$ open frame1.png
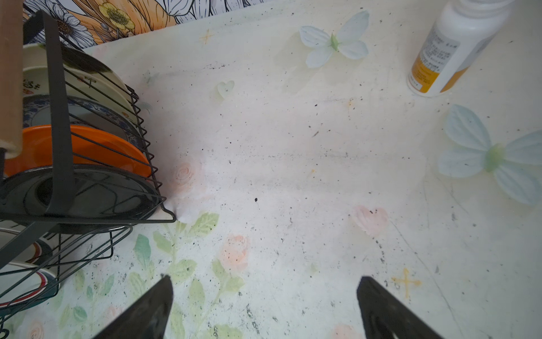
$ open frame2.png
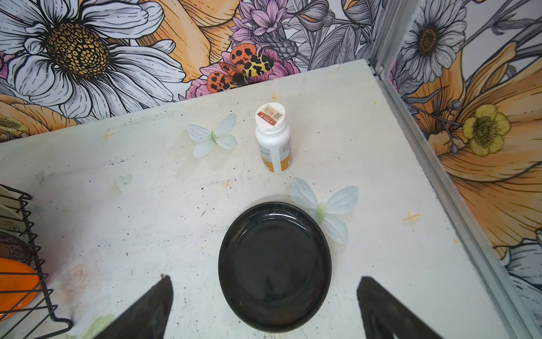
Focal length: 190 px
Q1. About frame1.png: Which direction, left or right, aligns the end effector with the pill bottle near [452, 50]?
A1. Easy: right.

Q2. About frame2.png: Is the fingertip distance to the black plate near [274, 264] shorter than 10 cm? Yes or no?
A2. no

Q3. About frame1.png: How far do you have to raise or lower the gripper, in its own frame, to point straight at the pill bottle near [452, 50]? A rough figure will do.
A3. Target offset 11 cm up.

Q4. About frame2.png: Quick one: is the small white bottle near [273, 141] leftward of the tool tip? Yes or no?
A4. no

